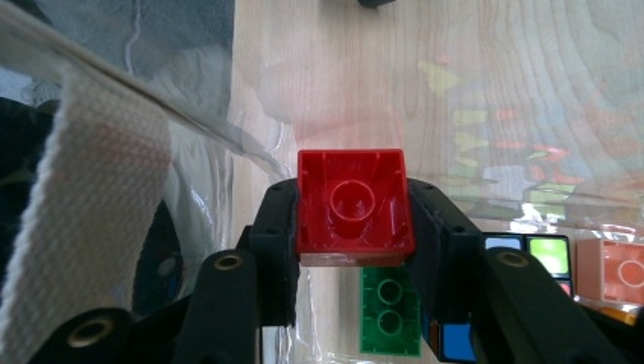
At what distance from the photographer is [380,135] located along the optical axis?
0.216 m

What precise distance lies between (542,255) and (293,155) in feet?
0.484

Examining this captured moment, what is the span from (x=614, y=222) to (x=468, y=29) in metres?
0.148

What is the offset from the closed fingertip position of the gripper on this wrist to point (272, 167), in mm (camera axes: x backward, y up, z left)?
(-109, 19, 41)

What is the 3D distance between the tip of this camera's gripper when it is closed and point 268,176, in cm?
11.7

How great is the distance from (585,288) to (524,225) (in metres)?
0.043

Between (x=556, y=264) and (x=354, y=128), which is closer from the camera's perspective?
(x=556, y=264)

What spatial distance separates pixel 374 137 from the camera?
0.708 feet

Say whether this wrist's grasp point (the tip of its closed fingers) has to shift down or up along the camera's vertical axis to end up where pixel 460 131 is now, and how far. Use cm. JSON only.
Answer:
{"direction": "up", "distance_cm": 4.2}

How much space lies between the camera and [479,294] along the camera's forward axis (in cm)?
7.2

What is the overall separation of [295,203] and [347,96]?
0.149 metres

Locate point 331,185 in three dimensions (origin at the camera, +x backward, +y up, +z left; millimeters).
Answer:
(-112, -1, -4)

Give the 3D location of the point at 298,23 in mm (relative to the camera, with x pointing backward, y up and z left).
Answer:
(-238, 116, 16)

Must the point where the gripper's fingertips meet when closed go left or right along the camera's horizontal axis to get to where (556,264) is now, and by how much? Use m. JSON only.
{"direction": "right", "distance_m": 0.090}

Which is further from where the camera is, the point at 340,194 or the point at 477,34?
the point at 477,34

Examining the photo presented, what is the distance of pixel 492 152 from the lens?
204mm

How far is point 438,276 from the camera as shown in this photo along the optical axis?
0.247 ft

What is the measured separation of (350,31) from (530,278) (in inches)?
8.32

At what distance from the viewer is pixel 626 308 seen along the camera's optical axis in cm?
16.3

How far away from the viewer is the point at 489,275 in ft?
0.219

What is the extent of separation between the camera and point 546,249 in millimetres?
139

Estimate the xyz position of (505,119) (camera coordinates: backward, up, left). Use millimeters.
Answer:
(-207, 41, -116)

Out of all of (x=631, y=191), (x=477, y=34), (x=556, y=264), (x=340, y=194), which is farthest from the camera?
(x=477, y=34)

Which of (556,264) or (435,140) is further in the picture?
(435,140)

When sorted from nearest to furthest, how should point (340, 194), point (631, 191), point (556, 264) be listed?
1. point (340, 194)
2. point (556, 264)
3. point (631, 191)

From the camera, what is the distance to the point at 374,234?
98mm
